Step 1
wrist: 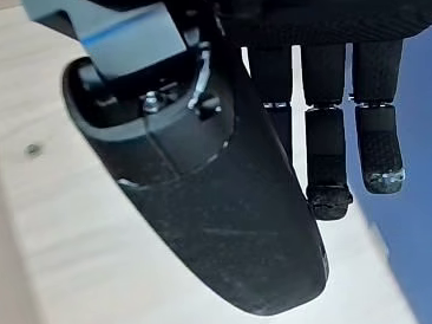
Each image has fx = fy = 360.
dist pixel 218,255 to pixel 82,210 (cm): 28.6
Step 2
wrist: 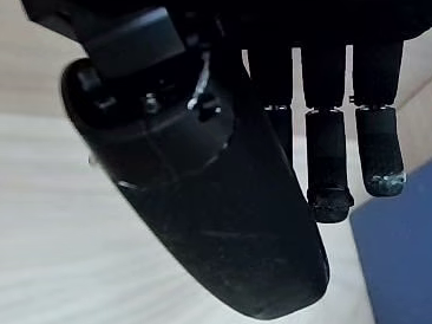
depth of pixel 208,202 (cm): 7.3
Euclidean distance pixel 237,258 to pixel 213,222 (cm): 1.5
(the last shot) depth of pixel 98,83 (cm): 6.4
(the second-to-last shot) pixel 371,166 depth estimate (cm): 13.2
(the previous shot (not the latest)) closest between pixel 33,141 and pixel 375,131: pixel 375,131
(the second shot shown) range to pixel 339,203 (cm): 14.2
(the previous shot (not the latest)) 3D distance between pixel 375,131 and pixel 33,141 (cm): 31.5
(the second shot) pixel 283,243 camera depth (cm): 8.6
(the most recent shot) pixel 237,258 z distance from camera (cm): 8.6
